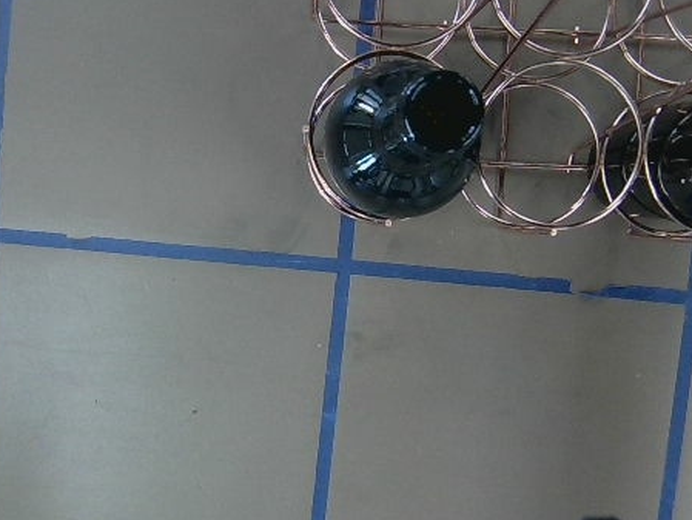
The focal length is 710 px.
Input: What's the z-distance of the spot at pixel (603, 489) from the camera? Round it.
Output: It's about 0.50 m away.
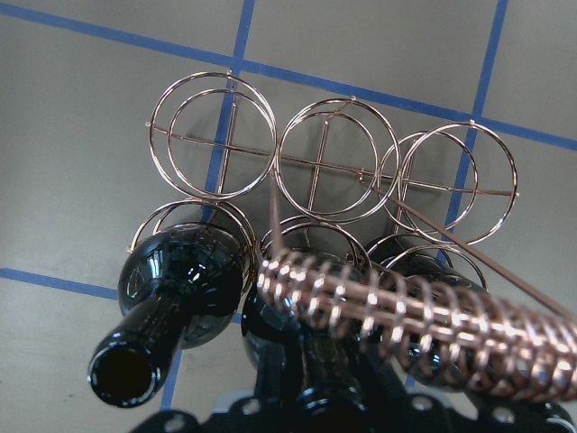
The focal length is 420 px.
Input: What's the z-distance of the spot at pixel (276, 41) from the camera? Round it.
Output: It's about 0.39 m away.
